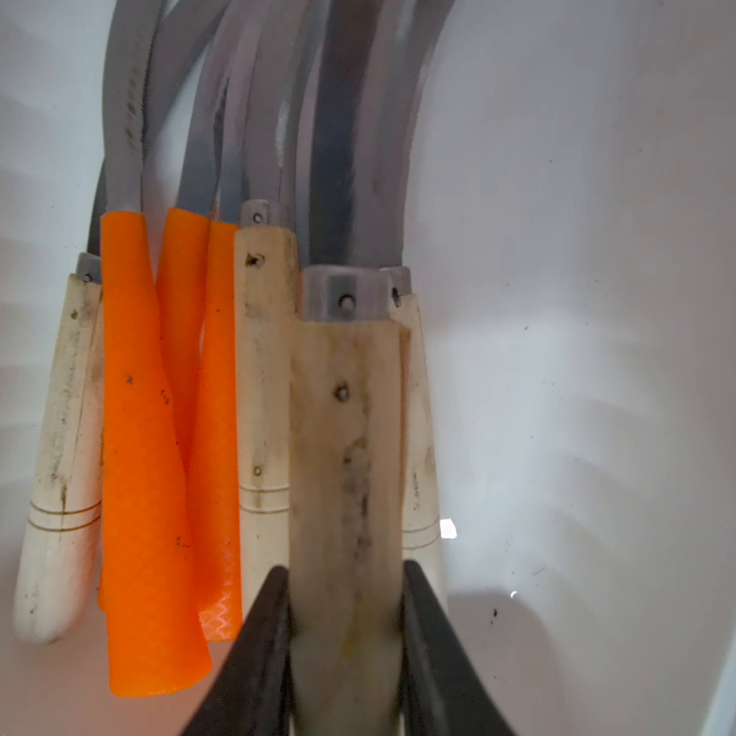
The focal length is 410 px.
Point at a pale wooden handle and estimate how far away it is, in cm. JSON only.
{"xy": [53, 591], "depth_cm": 15.1}
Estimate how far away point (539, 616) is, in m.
0.17
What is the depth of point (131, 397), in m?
0.14
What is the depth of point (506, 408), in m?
0.16
